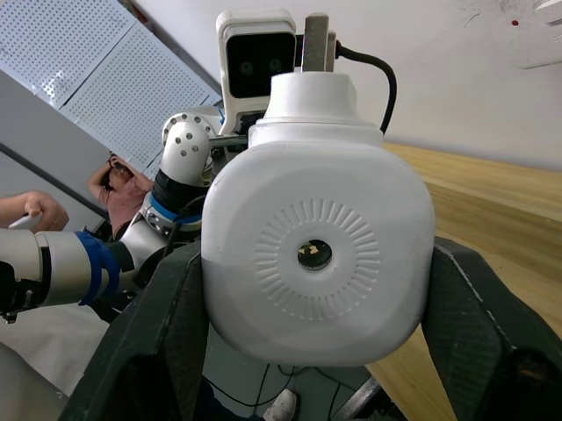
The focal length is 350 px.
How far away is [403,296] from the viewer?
3.26 inches

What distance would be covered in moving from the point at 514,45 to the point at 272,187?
9.49 inches

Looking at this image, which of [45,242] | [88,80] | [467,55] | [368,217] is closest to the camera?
[368,217]

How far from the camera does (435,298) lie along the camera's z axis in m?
0.085

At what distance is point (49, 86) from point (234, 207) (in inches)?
58.66

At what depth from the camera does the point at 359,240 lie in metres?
0.082

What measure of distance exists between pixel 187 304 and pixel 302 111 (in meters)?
0.054

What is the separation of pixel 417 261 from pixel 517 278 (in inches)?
13.03

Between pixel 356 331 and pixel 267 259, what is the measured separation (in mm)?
29

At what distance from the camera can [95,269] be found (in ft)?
1.005

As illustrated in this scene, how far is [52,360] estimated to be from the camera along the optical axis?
0.549m

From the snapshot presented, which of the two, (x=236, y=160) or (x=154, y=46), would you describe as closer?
(x=236, y=160)

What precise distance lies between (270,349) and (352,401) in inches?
34.65

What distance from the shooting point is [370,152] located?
0.262 ft

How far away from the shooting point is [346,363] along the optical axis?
85 mm

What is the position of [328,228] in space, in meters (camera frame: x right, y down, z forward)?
(0.011, 0.005, 0.081)

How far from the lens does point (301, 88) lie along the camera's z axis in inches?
3.42

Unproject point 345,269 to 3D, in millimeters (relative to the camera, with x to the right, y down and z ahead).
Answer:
(16, 15, 83)

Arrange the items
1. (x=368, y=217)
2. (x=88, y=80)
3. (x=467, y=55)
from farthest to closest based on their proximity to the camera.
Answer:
(x=88, y=80) → (x=467, y=55) → (x=368, y=217)

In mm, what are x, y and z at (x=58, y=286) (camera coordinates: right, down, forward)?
(-186, 65, 283)

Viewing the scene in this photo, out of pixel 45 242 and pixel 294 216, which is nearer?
pixel 294 216

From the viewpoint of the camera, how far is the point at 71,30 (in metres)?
1.186

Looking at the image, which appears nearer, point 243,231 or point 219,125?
point 243,231
